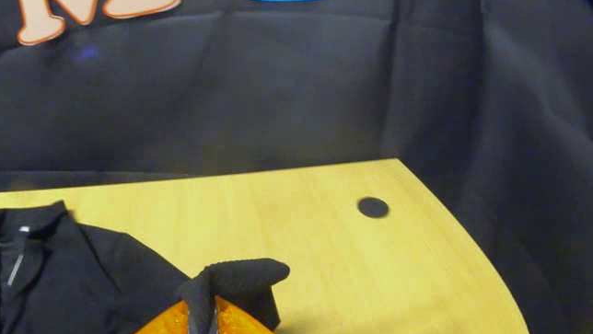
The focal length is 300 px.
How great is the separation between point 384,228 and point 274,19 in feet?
1.44

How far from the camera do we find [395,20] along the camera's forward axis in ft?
1.76

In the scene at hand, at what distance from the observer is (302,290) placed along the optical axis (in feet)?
1.06

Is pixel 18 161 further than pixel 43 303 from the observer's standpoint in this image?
Yes

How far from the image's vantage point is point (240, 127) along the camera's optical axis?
0.59 m

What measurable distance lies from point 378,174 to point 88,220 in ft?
1.69

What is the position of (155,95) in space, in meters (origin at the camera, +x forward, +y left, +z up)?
(0.535, 0.265, 0.168)

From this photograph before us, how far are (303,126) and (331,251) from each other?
1.018ft

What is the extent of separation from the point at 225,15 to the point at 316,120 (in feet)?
0.94

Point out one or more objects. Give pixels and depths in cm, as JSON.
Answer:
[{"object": "yellow wooden table", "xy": [396, 295], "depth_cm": 32.4}]

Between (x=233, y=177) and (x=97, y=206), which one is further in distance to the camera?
(x=233, y=177)

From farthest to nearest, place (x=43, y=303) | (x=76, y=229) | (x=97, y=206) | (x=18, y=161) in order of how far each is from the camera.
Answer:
(x=18, y=161)
(x=97, y=206)
(x=76, y=229)
(x=43, y=303)

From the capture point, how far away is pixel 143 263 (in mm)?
313

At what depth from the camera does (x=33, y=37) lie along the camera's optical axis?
0.40 meters

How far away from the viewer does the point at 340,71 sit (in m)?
0.57

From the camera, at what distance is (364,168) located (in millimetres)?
579

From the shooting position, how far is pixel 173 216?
0.41 m

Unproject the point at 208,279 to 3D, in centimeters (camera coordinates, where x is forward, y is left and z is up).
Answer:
(13.8, 4.1, -6.4)
